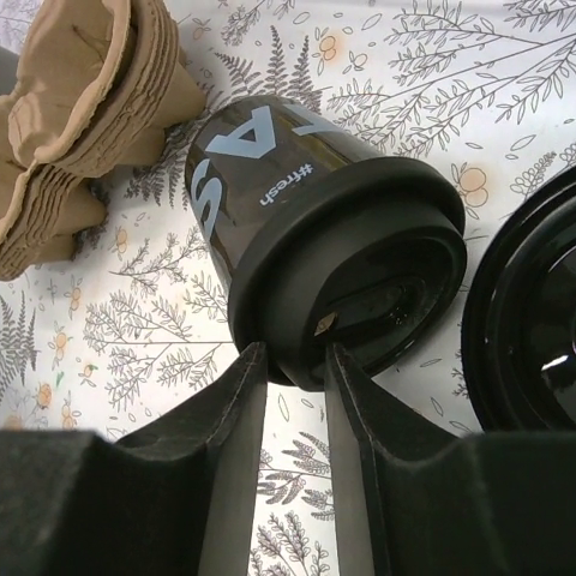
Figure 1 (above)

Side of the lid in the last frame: right.
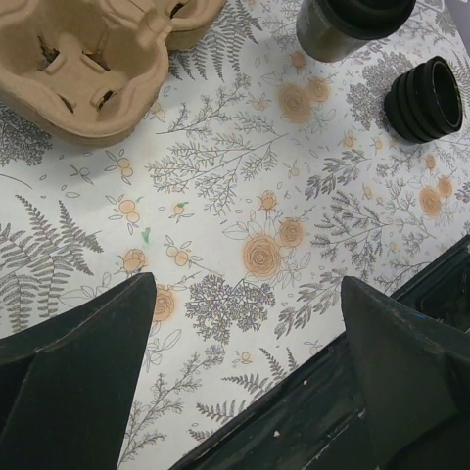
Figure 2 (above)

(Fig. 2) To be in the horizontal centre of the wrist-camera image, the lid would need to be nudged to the left.
